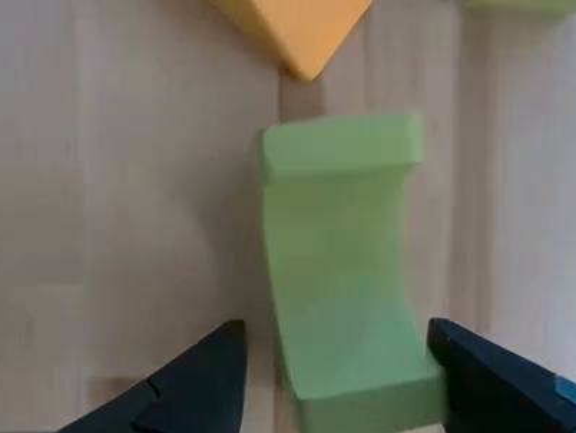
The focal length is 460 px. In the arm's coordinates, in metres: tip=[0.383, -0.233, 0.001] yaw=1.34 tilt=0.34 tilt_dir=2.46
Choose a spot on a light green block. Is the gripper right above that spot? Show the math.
Light green block: at (343, 273)
Where the gripper would land: (342, 338)
Gap right in the picture ≈ -0.002 m
Gap up in the picture ≈ 0.016 m
Picture right, in the arm's axes = (cos(yaw), sin(yaw)) = (cos(1.34), sin(1.34)) = (0.229, 0.973)
Picture up, in the arm's axes = (-sin(yaw), cos(yaw)) = (-0.973, 0.229)
Move = gap right × picture right + gap up × picture up = -0.002 × (0.229, 0.973) + 0.016 × (-0.973, 0.229) = (-0.016, 0.002) m
Target = tip + move = (0.383, -0.233) + (-0.016, 0.002) = (0.367, -0.231) m
Length of the move = √((-0.016)² + 0.002²) = 0.016 m
Lined up (within 0.02 m)? 0.016 < 0.02, so yes
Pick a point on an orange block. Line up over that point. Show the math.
Orange block: at (293, 26)
Where the gripper would land: (342, 338)
Gap right in the picture ≈ -0.013 m
Gap up in the picture ≈ 0.067 m
Picture right, in the arm's axes = (cos(yaw), sin(yaw)) = (cos(1.34), sin(1.34)) = (0.229, 0.973)
Picture up, in the arm's axes = (-sin(yaw), cos(yaw)) = (-0.973, 0.229)
Move = gap right × picture right + gap up × picture up = -0.013 × (0.229, 0.973) + 0.067 × (-0.973, 0.229) = (-0.068, 0.003) m
Target = tip + move = (0.383, -0.233) + (-0.068, 0.003) = (0.315, -0.230) m
Length of the move = √((-0.068)² + 0.003²) = 0.068 m
Lined up before moving (within 0.02 m)? 0.068 ≥ 0.02, so no
